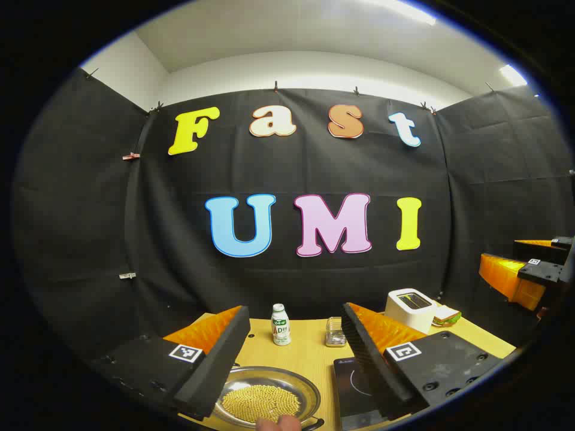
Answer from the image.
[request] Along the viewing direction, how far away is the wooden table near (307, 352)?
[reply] 481 mm
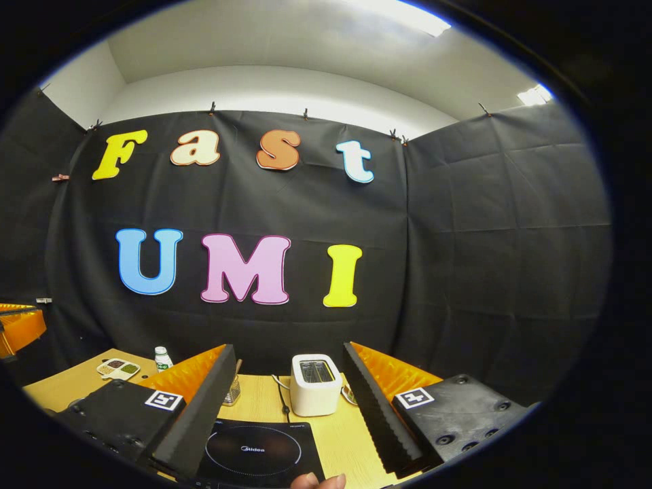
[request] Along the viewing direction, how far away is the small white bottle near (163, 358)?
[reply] 425 mm
